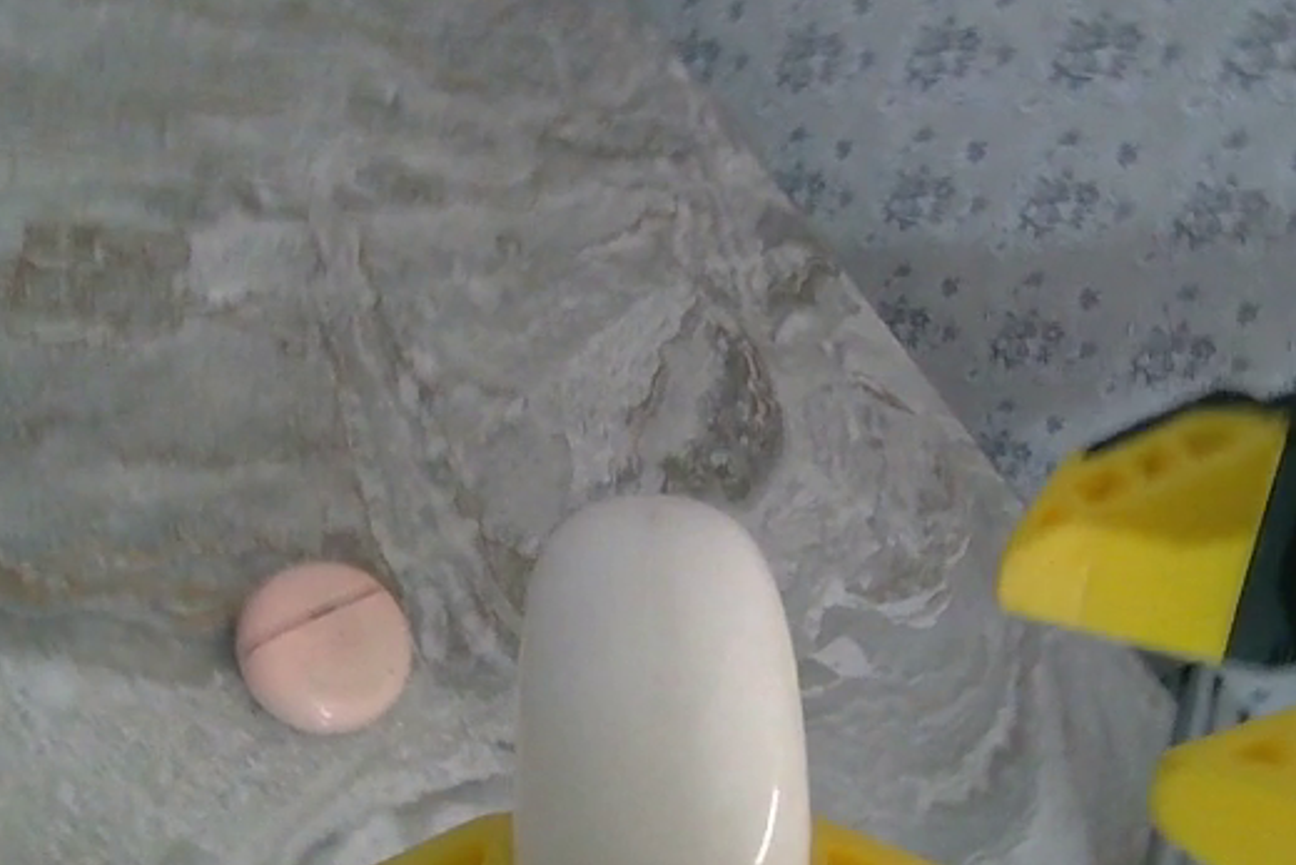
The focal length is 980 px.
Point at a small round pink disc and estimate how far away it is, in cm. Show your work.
Position in the image: (320, 636)
Opposite edges: (238, 648), (409, 648)
Size in the image = 409 - 238 = 171 px
Real size ≈ 4.8 cm
Distance = focal length × real size / size in the image = 980 × 4.8 / 171 = 27.5 cm
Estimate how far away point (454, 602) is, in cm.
32.9
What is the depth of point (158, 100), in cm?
34.5
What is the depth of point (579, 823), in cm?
6.0
